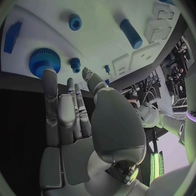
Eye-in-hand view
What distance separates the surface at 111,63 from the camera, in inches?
7.2 inches.
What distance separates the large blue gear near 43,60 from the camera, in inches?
2.9 inches.
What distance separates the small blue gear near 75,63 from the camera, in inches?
4.6 inches.
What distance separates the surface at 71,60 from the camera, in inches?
4.7 inches.
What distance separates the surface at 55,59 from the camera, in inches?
3.4 inches.
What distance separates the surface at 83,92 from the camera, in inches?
13.9 inches.
